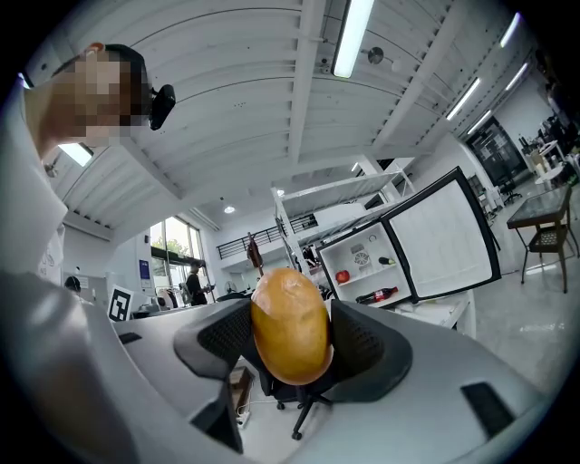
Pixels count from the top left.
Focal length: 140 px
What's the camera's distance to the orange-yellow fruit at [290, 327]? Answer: 9 cm
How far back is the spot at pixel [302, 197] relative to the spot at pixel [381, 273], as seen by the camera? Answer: 64 cm
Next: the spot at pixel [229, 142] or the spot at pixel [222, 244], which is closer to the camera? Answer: the spot at pixel [229, 142]
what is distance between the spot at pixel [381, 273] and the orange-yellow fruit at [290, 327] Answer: 91 cm
